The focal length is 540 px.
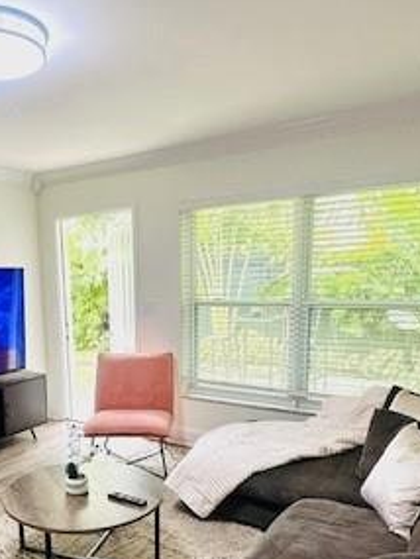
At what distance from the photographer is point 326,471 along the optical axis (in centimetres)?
292

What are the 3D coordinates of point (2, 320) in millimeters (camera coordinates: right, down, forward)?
(-1779, 356, 4433)

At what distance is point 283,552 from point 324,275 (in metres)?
2.24

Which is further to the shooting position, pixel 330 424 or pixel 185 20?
pixel 330 424

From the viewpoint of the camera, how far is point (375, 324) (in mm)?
3864

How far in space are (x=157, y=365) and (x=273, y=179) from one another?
5.20 ft

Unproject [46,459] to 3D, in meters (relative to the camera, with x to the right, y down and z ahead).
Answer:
(-1.32, 1.47, 4.08)

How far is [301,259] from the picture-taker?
4078 mm

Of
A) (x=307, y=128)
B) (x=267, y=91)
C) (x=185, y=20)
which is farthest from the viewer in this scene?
(x=307, y=128)

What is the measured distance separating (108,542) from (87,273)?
11.0 ft

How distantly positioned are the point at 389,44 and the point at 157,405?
265cm

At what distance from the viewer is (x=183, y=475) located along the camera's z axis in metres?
3.19

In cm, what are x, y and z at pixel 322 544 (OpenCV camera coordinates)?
(46, 109, 218)

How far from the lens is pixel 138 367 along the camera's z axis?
4.17 metres

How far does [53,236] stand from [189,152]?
160 cm

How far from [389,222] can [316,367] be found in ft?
3.52

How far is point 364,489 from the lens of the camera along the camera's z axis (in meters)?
2.61

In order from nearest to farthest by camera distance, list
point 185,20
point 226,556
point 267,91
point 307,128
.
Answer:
point 185,20
point 226,556
point 267,91
point 307,128

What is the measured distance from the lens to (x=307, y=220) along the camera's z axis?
13.3 ft

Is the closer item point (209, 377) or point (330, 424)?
point (330, 424)

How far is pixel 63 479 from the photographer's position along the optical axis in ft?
8.87

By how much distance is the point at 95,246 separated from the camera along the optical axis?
557 centimetres

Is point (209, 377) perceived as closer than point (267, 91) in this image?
No
